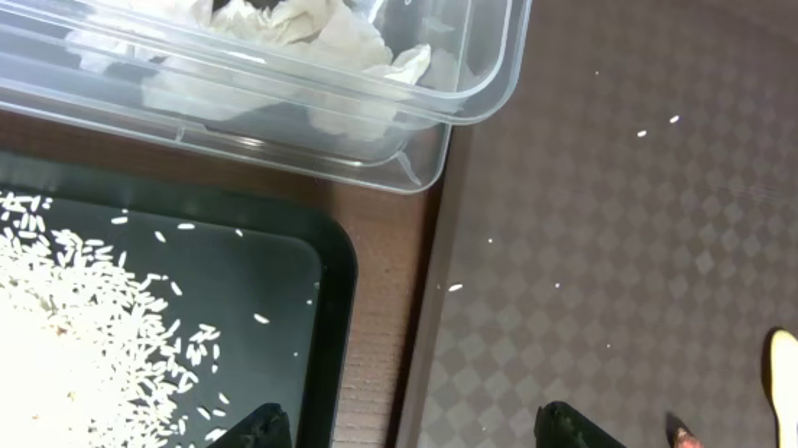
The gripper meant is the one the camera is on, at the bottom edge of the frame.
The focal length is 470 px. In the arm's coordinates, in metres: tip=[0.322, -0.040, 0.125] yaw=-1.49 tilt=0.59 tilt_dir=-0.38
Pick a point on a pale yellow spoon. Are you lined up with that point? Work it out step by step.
Pale yellow spoon: at (790, 363)
Going straight down, the gripper lands at: (329, 350)
Gap right in the image ≈ 0.287 m
Gap up in the image ≈ -0.014 m
Image right, in the arm's axes = (cos(yaw), sin(yaw)) = (cos(-1.49), sin(-1.49)) = (0.081, -0.997)
Image up, in the arm's axes = (-sin(yaw), cos(yaw)) = (0.997, 0.081)
Move = gap right × image right + gap up × image up = 0.287 × (0.081, -0.997) + (-0.014) × (0.997, 0.081) = (0.009, -0.287) m
New position = tip + move = (0.322, -0.040) + (0.009, -0.287) = (0.331, -0.327) m
Distance to move = √(0.009² + (-0.287)²) = 0.287 m
Lined up (within 0.02 m)? 0.287 ≥ 0.02, so no
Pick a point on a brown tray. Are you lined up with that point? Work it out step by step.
Brown tray: at (652, 236)
Going straight down, the gripper lands at: (329, 350)
Gap right in the image ≈ 0.187 m
Gap up in the image ≈ 0.062 m
Image right, in the arm's axes = (cos(yaw), sin(yaw)) = (cos(-1.49), sin(-1.49)) = (0.081, -0.997)
Image up, in the arm's axes = (-sin(yaw), cos(yaw)) = (0.997, 0.081)
Move = gap right × image right + gap up × image up = 0.187 × (0.081, -0.997) + 0.062 × (0.997, 0.081) = (0.077, -0.181) m
New position = tip + move = (0.322, -0.040) + (0.077, -0.181) = (0.399, -0.221) m
Distance to move = √(0.077² + (-0.181)²) = 0.197 m
Lined up (within 0.02 m)? 0.197 ≥ 0.02, so no
